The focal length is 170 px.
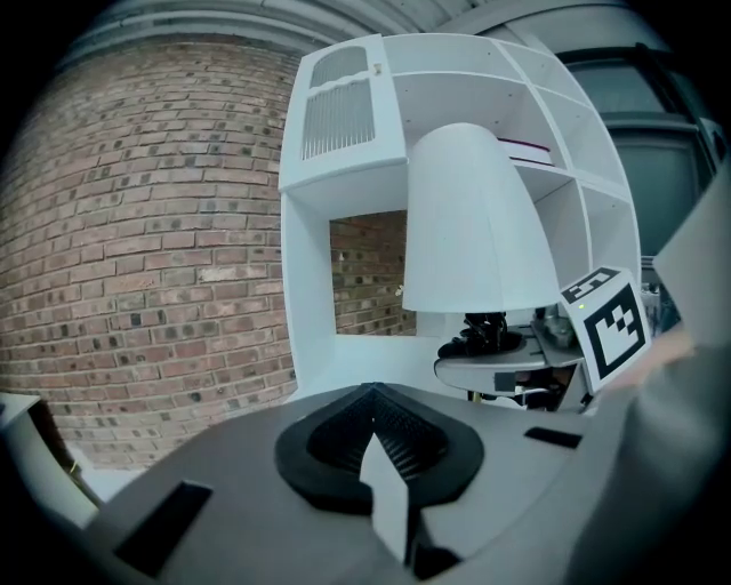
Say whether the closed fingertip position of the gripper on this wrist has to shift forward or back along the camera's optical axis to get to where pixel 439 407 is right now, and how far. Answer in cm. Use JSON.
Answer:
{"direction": "back", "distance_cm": 4.1}

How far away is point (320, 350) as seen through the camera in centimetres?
50.0

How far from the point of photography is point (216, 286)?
17.61 inches

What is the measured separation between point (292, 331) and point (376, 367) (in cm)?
29.8

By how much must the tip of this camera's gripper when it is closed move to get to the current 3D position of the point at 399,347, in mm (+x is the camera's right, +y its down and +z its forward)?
(90, 120, 435)

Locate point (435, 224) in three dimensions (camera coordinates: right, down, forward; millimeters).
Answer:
(57, -60, 135)

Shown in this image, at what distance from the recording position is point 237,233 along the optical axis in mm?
474

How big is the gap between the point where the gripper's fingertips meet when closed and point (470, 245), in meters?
0.115

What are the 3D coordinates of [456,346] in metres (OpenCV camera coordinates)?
(0.095, 0.057, 0.172)

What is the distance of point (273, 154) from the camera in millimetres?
506

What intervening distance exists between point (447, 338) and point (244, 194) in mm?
777

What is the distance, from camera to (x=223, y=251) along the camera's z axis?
0.453 meters

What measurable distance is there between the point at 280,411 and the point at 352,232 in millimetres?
773

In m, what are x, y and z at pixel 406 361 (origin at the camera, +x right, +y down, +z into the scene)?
(0.119, 0.216, 0.530)

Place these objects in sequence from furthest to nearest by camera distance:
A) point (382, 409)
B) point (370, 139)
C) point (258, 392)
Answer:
point (258, 392), point (370, 139), point (382, 409)

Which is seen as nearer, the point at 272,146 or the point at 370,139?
the point at 370,139

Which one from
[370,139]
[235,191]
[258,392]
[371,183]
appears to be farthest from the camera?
[258,392]

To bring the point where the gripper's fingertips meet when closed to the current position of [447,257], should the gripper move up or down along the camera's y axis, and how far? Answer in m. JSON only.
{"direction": "up", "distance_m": 0.083}

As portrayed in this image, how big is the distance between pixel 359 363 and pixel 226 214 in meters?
0.679

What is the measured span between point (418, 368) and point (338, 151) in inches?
23.22

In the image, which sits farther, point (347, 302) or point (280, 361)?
point (347, 302)

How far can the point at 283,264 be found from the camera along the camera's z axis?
0.368 metres

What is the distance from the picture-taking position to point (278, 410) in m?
0.067

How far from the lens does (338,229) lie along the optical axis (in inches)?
28.07

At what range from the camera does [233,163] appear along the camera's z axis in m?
0.427

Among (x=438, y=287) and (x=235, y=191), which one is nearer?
(x=438, y=287)

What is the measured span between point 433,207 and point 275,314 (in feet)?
1.988
